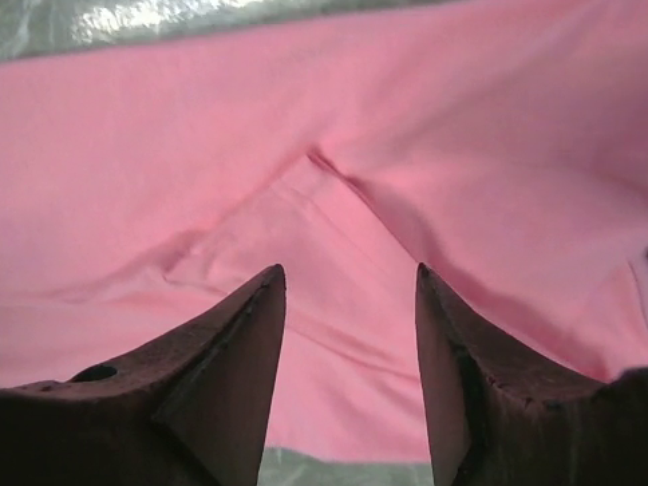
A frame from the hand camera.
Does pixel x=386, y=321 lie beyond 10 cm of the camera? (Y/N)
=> Y
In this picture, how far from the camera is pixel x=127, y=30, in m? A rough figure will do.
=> About 0.21 m from the camera.
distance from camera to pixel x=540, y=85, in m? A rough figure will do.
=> Roughly 0.18 m from the viewpoint.
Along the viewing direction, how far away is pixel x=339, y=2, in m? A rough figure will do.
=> Roughly 0.19 m.
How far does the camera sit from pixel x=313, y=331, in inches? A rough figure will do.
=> It's 10 in away.
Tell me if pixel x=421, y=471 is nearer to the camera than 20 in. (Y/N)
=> Y
